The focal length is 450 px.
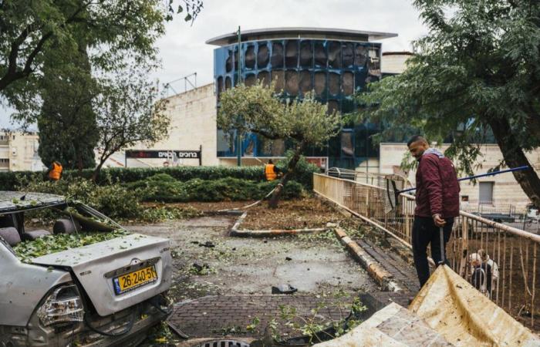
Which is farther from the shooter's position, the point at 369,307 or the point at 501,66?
the point at 501,66

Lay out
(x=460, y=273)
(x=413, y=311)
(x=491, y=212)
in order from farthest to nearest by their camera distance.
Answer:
(x=491, y=212) > (x=460, y=273) > (x=413, y=311)

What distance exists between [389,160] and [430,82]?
31.3 metres

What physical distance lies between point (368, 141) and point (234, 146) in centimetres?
1144

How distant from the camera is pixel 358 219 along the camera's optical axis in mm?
12742

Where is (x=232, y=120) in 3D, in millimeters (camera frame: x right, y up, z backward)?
(-1442, 2036, -17219)

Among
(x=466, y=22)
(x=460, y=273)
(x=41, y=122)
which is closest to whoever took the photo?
(x=460, y=273)

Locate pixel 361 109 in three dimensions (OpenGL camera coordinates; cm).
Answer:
(216, 152, -1055)

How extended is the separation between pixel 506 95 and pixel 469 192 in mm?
31671

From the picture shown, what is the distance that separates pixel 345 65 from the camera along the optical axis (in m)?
38.0

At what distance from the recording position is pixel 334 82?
37.9 meters

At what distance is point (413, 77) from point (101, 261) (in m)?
6.61

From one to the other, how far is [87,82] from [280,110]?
7.02m

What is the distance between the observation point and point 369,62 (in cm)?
3812

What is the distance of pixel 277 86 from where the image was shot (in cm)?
3756

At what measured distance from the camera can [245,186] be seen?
71.3ft

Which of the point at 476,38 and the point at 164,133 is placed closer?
the point at 476,38

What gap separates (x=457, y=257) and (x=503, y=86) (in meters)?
2.88

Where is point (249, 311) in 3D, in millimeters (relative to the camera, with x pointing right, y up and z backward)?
(-246, -1666, -5375)

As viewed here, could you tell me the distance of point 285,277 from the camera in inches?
297

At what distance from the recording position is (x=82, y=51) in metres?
15.9

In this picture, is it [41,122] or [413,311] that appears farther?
[41,122]

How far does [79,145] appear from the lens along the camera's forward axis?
56.5 feet
